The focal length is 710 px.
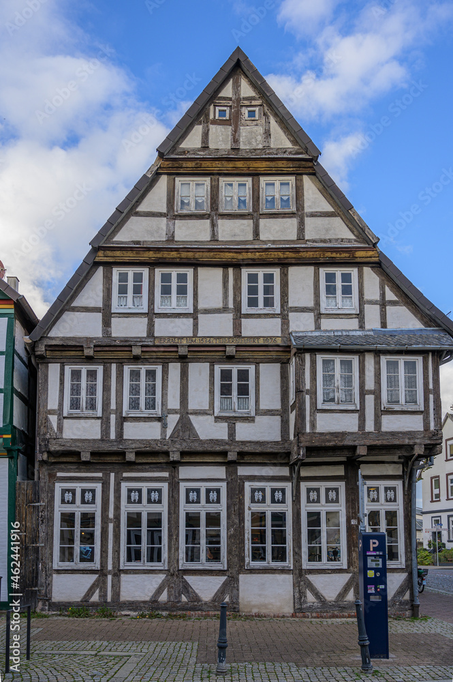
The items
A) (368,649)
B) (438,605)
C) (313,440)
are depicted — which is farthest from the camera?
(438,605)

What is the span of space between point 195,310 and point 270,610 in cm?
787

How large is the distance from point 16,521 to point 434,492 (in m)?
43.0

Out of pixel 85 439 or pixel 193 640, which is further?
pixel 85 439

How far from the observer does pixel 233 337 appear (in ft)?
61.4

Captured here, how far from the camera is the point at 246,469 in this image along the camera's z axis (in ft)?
60.6

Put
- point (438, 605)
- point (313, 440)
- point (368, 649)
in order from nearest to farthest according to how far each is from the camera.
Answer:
point (368, 649) < point (313, 440) < point (438, 605)

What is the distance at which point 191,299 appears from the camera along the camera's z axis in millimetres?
18984

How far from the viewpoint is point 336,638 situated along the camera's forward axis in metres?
15.1

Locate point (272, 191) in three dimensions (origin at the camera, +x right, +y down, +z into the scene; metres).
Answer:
(1.28, -4.12, 19.58)

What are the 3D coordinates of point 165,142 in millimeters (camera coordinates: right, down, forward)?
(-1672, -5416, 19375)

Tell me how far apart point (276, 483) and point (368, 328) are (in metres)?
4.73

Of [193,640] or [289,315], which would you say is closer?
[193,640]

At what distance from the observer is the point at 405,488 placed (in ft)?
60.4

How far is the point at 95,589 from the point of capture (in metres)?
18.0

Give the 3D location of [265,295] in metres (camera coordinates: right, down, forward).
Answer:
(1.04, -1.22, 19.08)

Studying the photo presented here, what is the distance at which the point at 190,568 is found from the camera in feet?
59.0

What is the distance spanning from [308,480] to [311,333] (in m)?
3.79

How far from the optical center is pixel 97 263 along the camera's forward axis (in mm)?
19109

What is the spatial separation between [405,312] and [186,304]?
5853 mm

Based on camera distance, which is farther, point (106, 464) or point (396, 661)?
point (106, 464)

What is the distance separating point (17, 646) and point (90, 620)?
15.4 ft

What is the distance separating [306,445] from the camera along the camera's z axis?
56.2 feet
